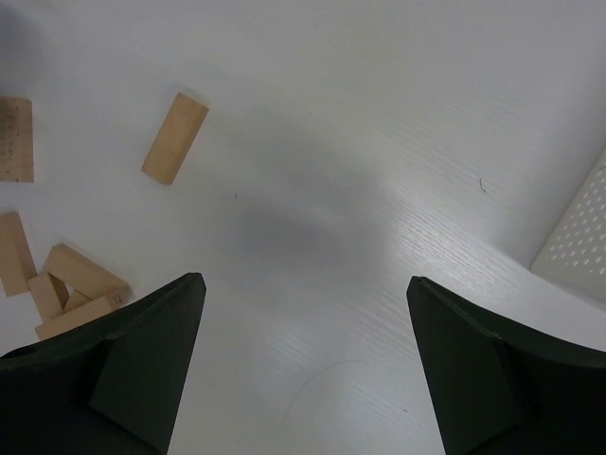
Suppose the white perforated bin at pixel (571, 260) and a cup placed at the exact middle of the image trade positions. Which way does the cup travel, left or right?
Right.
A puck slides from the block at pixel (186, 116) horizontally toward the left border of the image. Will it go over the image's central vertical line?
No.
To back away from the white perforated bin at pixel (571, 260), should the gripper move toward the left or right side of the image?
Left.
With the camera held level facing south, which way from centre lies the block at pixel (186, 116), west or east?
East.
